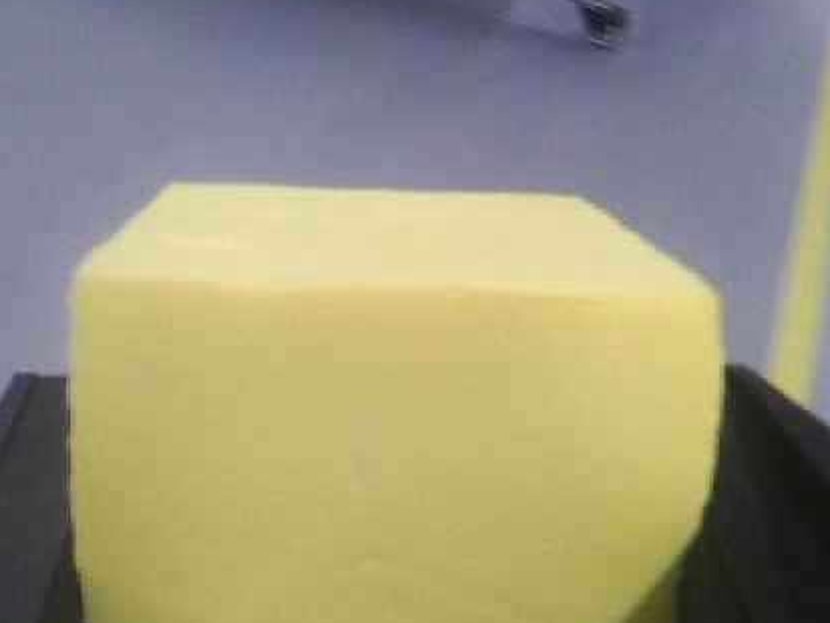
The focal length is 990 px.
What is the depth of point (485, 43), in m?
2.063
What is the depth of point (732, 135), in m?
1.847
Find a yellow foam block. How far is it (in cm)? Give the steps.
Position in the image: (392, 441)
Edge pixels: (73, 434), (714, 434)
Span in pixels = 714 - 73 = 641 px
Actual span: about 5.8 cm
Depth = focal length * actual span / span in pixels = 990 * 5.8 / 641 = 9.0 cm
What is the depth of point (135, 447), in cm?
8.9
